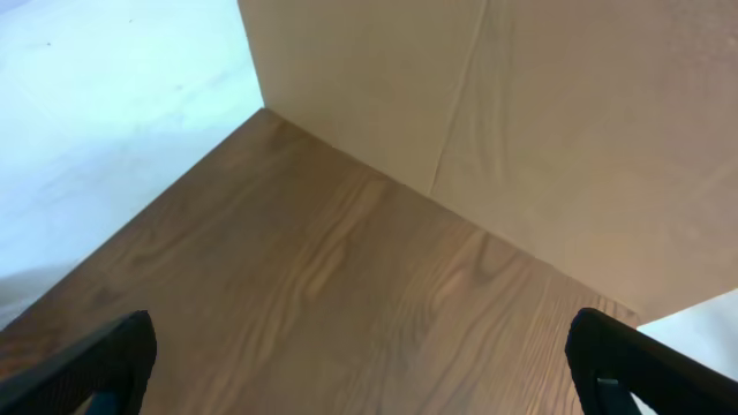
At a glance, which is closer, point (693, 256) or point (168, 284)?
point (693, 256)

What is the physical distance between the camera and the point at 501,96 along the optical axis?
460mm

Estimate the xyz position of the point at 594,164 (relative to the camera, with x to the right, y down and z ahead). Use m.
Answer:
(0.278, -0.051, 0.451)

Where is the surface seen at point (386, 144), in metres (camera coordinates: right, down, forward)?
(0.038, -0.109, 0.665)

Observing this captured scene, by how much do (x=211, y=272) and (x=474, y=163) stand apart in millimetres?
459

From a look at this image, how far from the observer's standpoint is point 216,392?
0.525 m

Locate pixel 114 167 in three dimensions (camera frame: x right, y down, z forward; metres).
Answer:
(-0.399, -0.061, 0.589)

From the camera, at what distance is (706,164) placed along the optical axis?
37.6 cm

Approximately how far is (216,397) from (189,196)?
35.5cm

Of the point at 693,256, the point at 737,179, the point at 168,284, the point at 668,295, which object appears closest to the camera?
the point at 737,179

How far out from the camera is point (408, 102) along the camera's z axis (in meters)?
0.559

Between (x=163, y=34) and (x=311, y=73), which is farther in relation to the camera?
(x=311, y=73)

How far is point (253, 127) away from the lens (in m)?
0.789

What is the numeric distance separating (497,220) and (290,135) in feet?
1.454

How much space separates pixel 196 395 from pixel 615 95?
0.640 metres

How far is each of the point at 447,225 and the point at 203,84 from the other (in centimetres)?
50.1

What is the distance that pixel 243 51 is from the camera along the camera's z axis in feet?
2.282

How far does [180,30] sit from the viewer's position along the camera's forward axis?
0.566 meters

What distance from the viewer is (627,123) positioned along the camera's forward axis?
1.294 feet

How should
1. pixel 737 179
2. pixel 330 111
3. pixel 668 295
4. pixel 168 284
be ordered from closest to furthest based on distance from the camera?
pixel 737 179 → pixel 668 295 → pixel 168 284 → pixel 330 111

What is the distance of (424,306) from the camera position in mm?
597

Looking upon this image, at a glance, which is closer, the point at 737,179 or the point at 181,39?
the point at 737,179

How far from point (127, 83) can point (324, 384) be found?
1.706 feet
